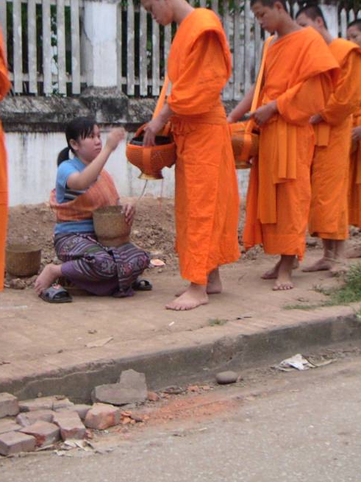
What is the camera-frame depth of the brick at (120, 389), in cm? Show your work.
Opposite edges: (91, 392), (148, 387)
Physical size across the view ~ 26.3 cm
Size in the image = sqrt((148 - 91)**2 + (392 - 387)**2) = 57 px
Focal length ~ 810 px
Depth = focal length * physical size / size in the image = 810 * 26.3 / 57 = 373.7 cm
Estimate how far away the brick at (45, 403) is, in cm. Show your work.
Opposite edges: (18, 403), (66, 399)
Physical size across the view ~ 20.9 cm
Size in the image = sqrt((66 - 18)**2 + (403 - 399)**2) = 48 px
Depth = focal length * physical size / size in the image = 810 * 20.9 / 48 = 352.7 cm
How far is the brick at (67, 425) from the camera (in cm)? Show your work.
Opposite edges: (53, 422), (83, 422)
Physical size across the view ~ 12.3 cm
Size in the image = 83 - 53 = 30 px
Depth = focal length * physical size / size in the image = 810 * 12.3 / 30 = 332.1 cm
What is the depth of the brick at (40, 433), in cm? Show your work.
Opposite edges: (20, 430), (59, 430)
Physical size across the view ~ 16.1 cm
Size in the image = 59 - 20 = 39 px
Depth = focal length * physical size / size in the image = 810 * 16.1 / 39 = 334.4 cm
